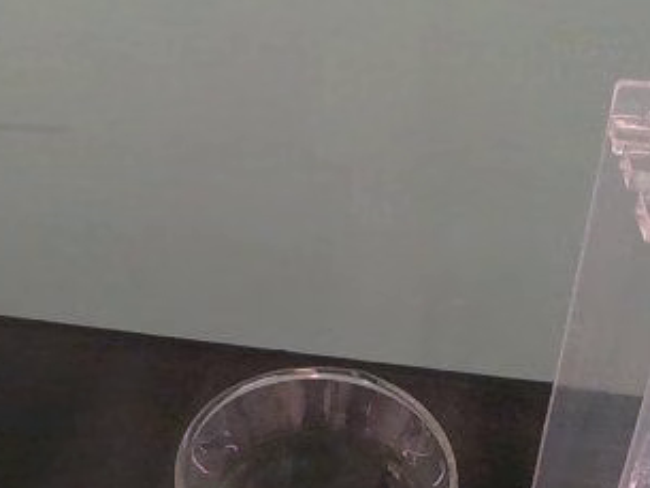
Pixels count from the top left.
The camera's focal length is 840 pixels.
**Question:** Estimate the distance from the camera to the spot at 58,52. [mm] Digits only.
**Answer:** 646

**Question:** Work out how far the spot at 201,122 is from the stand at 616,386. [mm] Digits only.
**Answer:** 462

**Question:** Compute the norm of the vector from the spot at 435,96 to the spot at 433,84. [mm] Digits only.
**Answer:** 10

**Question:** How far would I have to move to get from the spot at 246,107 to the spot at 58,52 in a straight line, in mm? Digits only.
**Answer:** 156

**Question:** Distance of the spot at 565,216 from the lens, in mm? Digits only.
**Answer:** 657

**Question:** Can you tell me whether the stand at 616,386 or the spot at 246,107 is closer to the camera?
**Answer:** stand at 616,386

